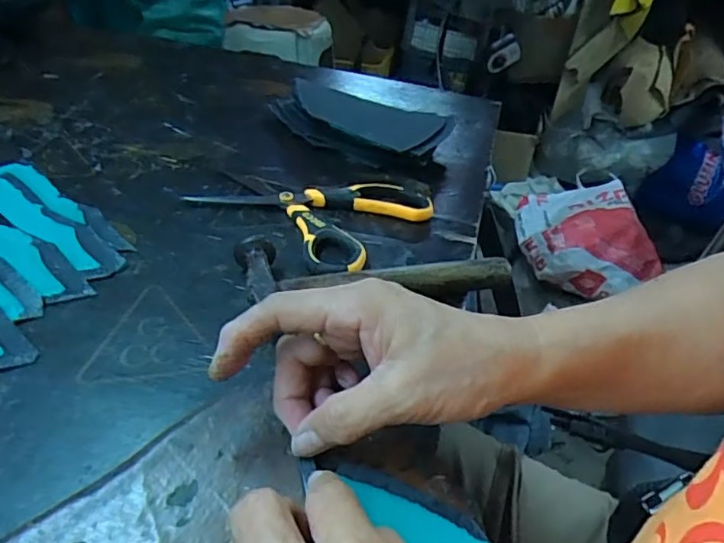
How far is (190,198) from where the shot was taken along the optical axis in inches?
18.90

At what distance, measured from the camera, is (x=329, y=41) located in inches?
61.30

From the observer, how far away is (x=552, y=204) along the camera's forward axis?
170.2 cm

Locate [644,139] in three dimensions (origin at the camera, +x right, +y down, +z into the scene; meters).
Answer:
(0.881, -0.410, 1.795)

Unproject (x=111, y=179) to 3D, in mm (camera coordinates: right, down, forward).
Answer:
(-216, -79, 497)

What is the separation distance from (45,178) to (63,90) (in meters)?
0.202

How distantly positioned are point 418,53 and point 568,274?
1.077m

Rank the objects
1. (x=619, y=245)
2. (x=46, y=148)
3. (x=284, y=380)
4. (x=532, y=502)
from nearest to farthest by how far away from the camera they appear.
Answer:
(x=284, y=380) → (x=532, y=502) → (x=46, y=148) → (x=619, y=245)

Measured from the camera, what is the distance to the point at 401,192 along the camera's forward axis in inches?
19.97

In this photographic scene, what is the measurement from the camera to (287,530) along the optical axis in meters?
0.191

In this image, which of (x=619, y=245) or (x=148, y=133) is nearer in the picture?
(x=148, y=133)

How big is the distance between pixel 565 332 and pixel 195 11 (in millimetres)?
1748

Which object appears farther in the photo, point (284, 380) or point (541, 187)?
point (541, 187)

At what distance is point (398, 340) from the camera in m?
0.250

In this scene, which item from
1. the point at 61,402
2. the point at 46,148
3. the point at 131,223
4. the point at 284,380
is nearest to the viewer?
the point at 284,380

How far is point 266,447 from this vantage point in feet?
0.923

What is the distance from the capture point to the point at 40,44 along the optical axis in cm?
72.4

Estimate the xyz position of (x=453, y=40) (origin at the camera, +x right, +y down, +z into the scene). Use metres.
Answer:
(0.327, -0.831, 2.067)

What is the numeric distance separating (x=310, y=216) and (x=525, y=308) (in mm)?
1280

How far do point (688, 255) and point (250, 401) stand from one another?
5.796ft

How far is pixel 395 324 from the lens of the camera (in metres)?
0.250

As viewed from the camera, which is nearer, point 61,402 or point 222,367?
point 222,367

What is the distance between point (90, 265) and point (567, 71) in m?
1.762
